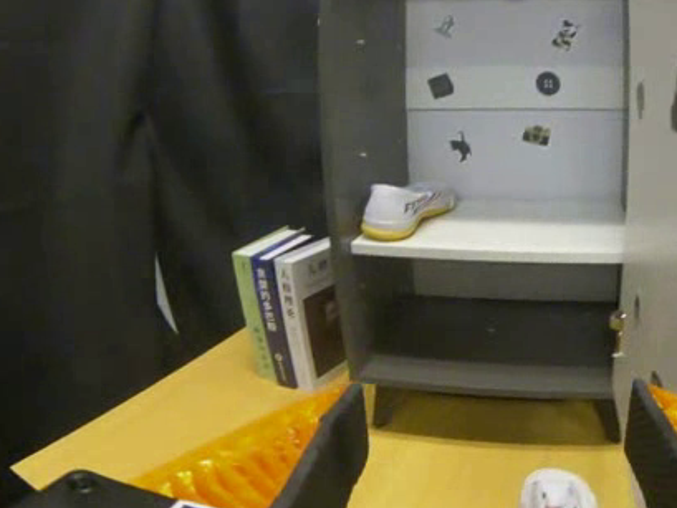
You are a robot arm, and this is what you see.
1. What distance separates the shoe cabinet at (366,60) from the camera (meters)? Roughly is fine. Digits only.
0.66
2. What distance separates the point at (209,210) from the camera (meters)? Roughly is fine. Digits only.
1.20
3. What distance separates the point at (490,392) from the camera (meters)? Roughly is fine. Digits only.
0.60
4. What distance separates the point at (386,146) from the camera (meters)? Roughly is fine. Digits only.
0.76
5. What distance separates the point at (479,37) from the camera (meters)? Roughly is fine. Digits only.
0.75
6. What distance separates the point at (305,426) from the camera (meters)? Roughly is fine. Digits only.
0.14
